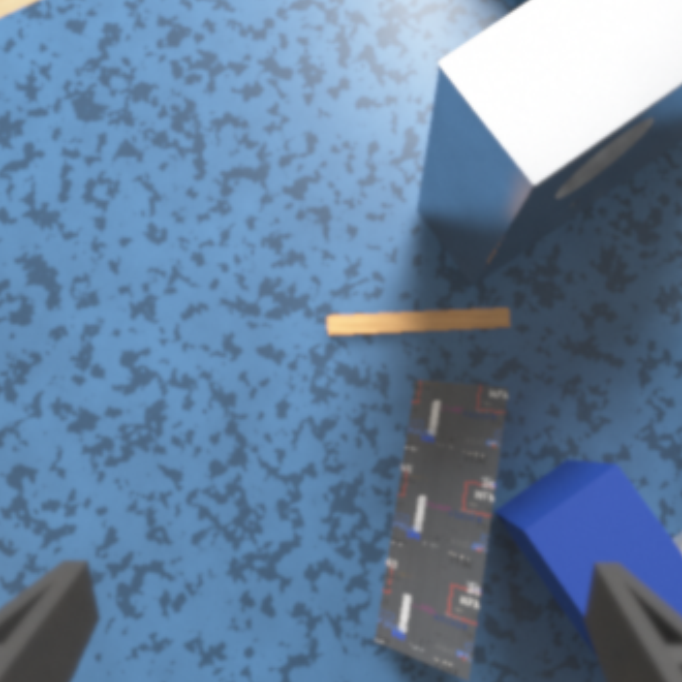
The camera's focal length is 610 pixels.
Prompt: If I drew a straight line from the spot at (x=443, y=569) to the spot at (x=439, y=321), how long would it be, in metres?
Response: 0.142

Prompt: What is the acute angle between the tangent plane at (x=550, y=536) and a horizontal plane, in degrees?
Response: 0

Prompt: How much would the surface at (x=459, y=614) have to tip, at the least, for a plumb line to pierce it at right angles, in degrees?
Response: 37

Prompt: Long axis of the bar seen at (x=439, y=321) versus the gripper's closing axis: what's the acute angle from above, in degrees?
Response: 3

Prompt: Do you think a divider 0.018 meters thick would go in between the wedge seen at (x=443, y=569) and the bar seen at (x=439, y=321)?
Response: Yes.

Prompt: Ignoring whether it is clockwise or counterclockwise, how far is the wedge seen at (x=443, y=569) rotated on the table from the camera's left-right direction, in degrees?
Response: 80

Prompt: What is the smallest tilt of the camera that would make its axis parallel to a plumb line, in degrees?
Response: 10

